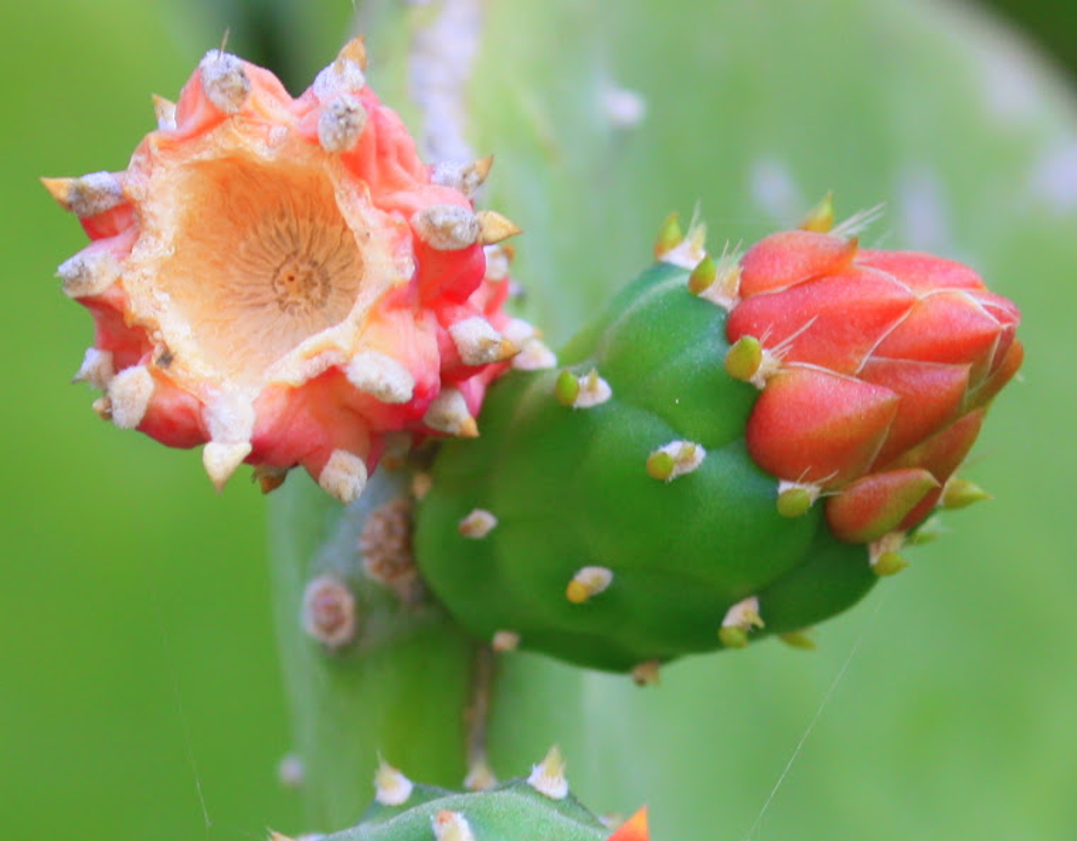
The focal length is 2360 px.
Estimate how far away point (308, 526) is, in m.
0.251
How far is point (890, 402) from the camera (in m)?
0.195
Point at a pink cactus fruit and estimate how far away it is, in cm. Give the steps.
Location: (291, 278)
Opposite edges: (44, 180), (503, 368)
Size in the image = sqrt((503 - 44)^2 + (368 - 180)^2) = 496 px
Actual size: about 4.0 cm
Distance from the camera = focal length * actual size / size in the image = 2360 * 4.0 / 496 = 19.0 cm
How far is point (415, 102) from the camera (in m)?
0.260
